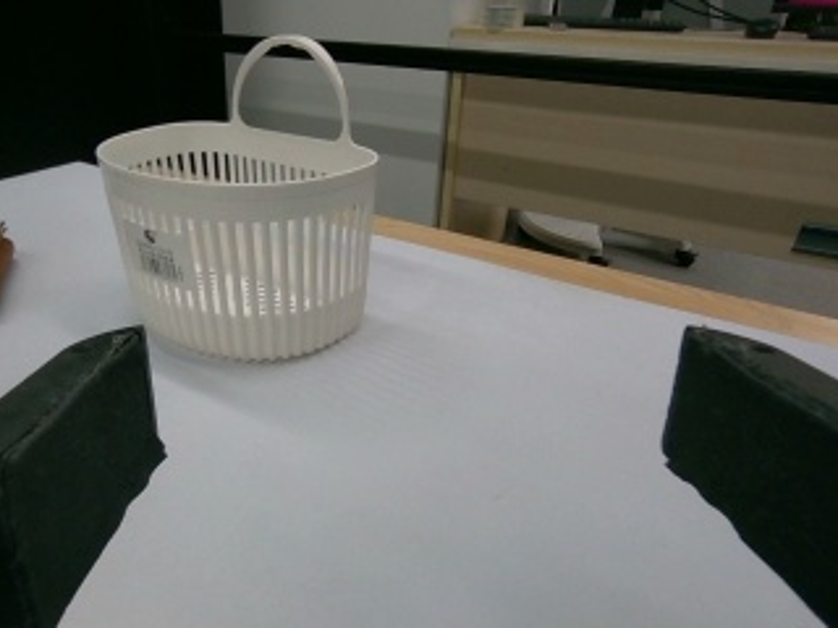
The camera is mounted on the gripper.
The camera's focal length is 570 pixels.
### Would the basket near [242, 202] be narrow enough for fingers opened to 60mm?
No

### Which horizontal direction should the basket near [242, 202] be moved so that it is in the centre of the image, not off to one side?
Right

